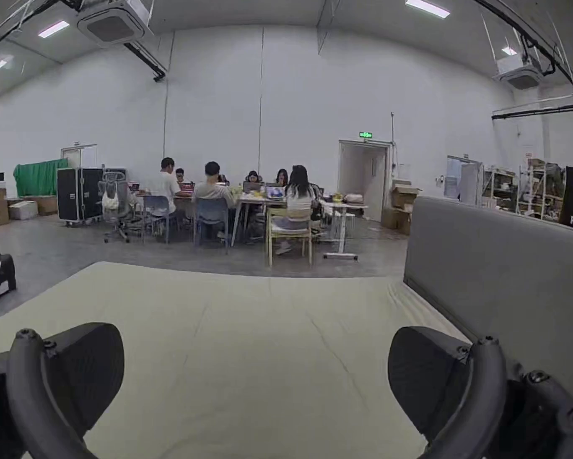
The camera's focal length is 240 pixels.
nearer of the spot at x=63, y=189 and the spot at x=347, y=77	spot at x=63, y=189
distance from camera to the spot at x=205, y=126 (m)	5.49
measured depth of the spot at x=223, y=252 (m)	3.33
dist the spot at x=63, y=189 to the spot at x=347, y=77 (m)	7.51
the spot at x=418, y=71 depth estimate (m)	5.50
